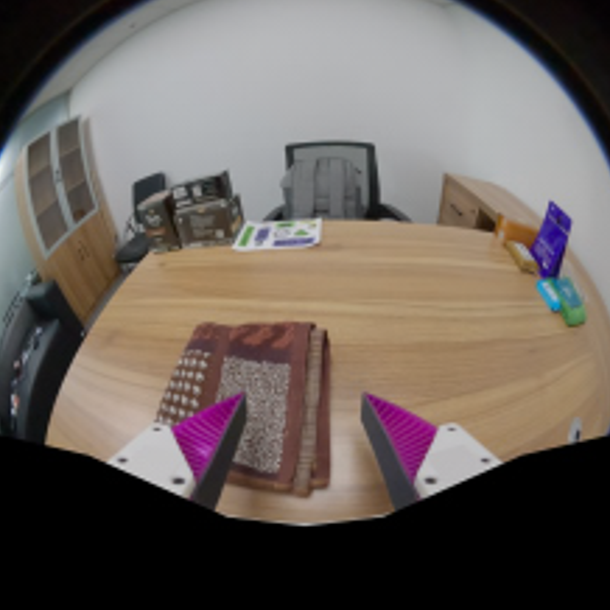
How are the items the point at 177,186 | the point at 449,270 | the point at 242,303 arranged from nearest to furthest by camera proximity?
the point at 242,303 → the point at 449,270 → the point at 177,186

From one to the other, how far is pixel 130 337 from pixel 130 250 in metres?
1.53

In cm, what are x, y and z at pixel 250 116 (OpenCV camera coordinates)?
(-35.3, -122.0, 119.7)

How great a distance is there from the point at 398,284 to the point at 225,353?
0.30m

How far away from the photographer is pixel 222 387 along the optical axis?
0.23 m

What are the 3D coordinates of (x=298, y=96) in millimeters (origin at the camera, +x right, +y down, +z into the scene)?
(-44, -1299, 1099)

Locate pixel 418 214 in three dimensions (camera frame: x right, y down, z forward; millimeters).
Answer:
(840, -674, 1589)

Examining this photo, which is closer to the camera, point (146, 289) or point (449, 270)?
point (449, 270)

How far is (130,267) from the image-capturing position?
1809 millimetres

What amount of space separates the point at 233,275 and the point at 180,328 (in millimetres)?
145

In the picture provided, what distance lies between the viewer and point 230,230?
509mm

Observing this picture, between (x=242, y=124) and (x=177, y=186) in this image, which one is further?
(x=242, y=124)

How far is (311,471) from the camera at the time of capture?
7.09 inches

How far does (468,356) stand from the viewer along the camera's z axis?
10.87 inches

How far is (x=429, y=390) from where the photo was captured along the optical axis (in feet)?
0.83

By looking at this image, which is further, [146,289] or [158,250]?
[158,250]

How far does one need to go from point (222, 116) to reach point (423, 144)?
53.57 inches

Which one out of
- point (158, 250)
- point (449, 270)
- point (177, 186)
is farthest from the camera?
point (158, 250)

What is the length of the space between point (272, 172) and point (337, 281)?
139.9 centimetres

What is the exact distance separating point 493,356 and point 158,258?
28.49 inches

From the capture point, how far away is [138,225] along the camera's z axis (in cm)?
165.0

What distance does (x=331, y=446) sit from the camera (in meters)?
0.22

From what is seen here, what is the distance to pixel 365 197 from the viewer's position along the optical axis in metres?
0.99
